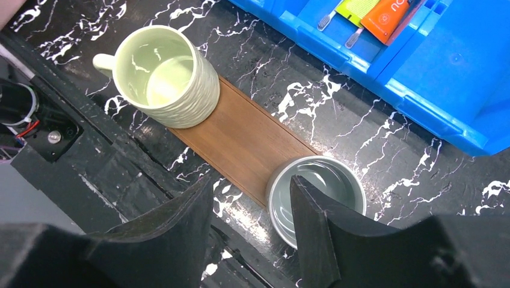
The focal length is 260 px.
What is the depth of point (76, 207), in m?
0.378
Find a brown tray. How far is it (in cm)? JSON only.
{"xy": [245, 143], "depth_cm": 34.1}
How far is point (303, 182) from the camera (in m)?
0.127
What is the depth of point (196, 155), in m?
0.372
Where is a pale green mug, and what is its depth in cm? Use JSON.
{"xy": [163, 75], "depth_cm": 35.0}
